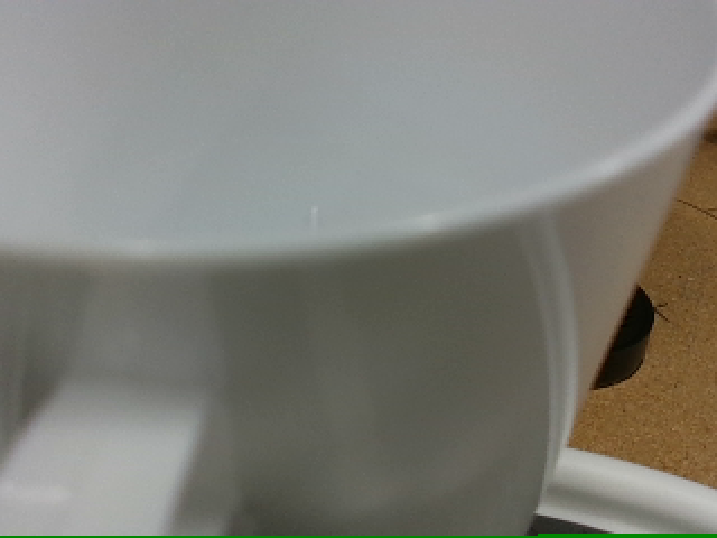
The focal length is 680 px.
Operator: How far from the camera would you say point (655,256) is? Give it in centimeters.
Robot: 57.7 centimetres
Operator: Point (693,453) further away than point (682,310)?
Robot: No
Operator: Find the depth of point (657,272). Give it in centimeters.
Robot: 55.8 centimetres
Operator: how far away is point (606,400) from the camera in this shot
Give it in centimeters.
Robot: 44.3 centimetres
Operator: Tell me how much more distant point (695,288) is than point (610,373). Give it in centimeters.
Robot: 8.4 centimetres
